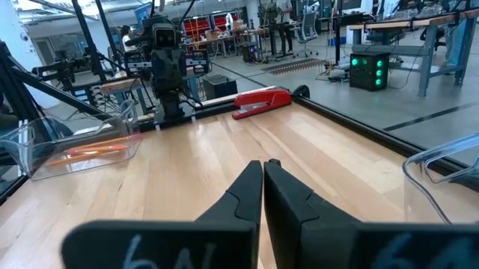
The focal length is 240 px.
the red stapler seen at (255, 101) max extent (millimeters)	158
the red stapler seen at (255, 101)_width (millimeters)	63
viewer distance to the pencil bin seen at (55, 148) (millimeters)	649
estimated 3D distance, the red stapler seen at (255, 101) to the pencil bin seen at (55, 148) (millimeters)	562
